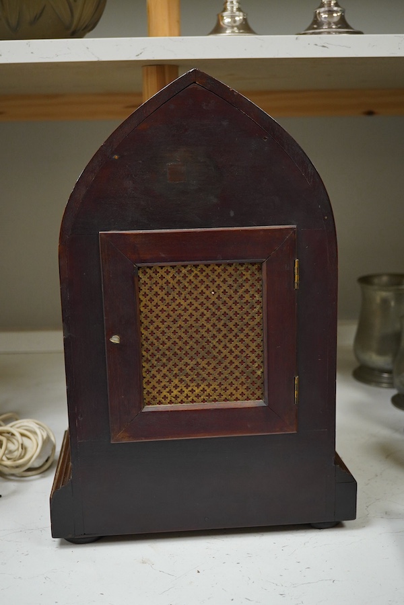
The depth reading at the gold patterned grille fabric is 98.1 cm.
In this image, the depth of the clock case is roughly 95.2 cm.
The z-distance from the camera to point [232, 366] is 98.6 cm.
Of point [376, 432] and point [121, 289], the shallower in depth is point [121, 289].
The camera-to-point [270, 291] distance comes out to 96.5 cm.
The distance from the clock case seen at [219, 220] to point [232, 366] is 13.7 cm.
